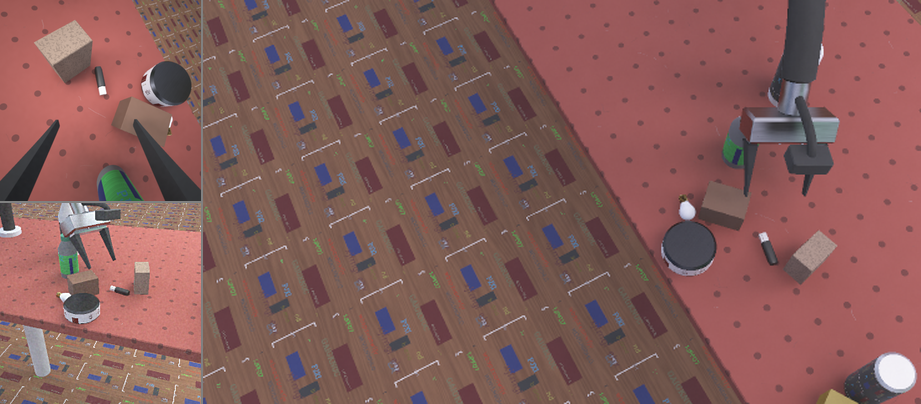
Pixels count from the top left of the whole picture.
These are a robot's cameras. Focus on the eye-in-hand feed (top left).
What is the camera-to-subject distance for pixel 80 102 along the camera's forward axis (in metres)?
0.17

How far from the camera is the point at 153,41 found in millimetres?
218

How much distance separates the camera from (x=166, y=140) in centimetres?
18.7

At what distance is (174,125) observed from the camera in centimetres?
19.5

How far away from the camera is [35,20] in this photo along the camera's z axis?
7.04 inches

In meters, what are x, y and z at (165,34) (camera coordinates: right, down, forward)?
(0.924, -0.933, 1.327)

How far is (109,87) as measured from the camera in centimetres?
18.4

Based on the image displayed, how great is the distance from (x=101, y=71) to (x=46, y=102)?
112 millimetres

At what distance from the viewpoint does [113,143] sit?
0.556ft

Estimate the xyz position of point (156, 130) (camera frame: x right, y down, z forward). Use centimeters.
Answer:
(8.1, 4.3, 13.4)

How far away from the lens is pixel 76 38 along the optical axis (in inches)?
4.61

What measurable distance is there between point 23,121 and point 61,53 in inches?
5.07

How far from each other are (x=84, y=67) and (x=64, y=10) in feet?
0.45

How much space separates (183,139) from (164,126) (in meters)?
0.10
